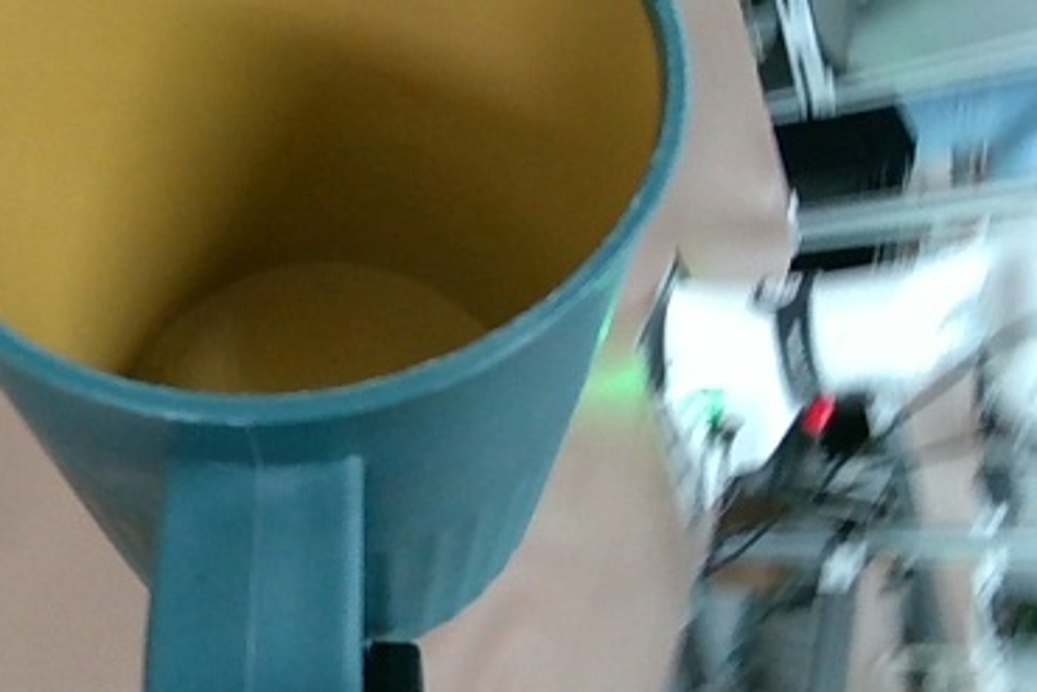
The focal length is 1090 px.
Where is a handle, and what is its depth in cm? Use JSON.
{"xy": [256, 623], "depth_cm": 9.2}
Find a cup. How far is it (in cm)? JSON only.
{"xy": [273, 110], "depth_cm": 15.8}
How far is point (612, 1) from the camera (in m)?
0.123
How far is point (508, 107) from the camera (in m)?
0.146
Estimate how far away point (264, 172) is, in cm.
16.9
